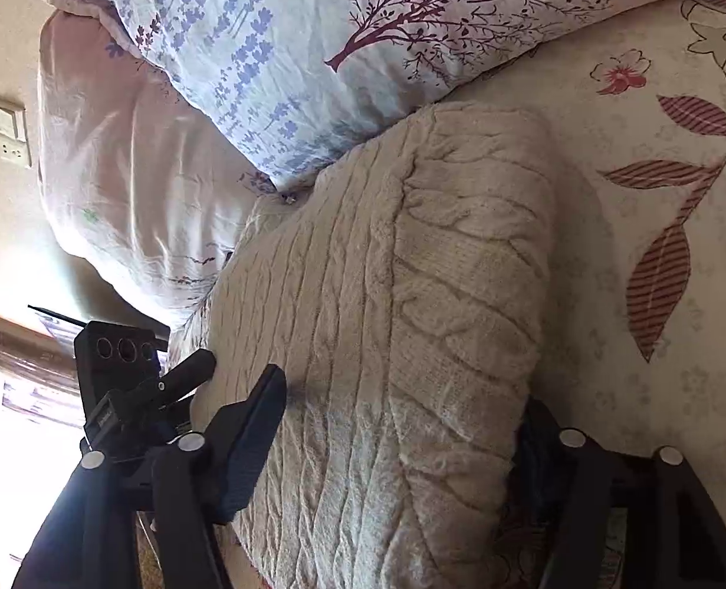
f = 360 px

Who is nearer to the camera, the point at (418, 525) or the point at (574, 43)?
The point at (418, 525).

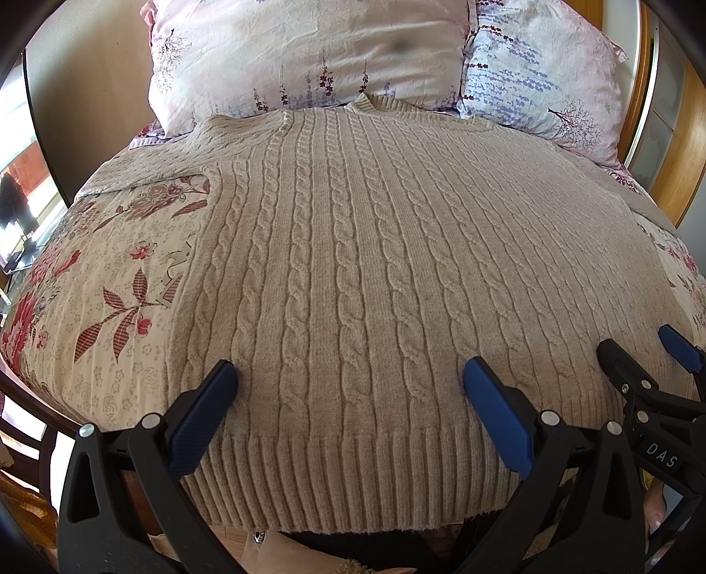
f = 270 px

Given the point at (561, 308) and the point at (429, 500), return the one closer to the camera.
The point at (429, 500).

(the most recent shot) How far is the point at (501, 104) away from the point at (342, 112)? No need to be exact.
Approximately 26 centimetres.

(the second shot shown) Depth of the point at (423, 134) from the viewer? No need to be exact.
Approximately 28 centimetres.

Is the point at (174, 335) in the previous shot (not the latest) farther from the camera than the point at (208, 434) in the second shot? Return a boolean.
True

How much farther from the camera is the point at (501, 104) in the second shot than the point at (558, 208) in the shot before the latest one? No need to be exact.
20 centimetres.

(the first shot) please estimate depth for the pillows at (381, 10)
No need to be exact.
Approximately 11 centimetres.

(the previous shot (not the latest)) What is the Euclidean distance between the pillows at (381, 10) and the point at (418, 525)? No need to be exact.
Approximately 17 centimetres.

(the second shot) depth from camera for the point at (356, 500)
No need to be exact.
Approximately 8 centimetres.

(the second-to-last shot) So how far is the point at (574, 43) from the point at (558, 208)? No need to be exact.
Approximately 8 centimetres.

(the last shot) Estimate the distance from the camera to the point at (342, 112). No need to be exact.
Approximately 32 centimetres.

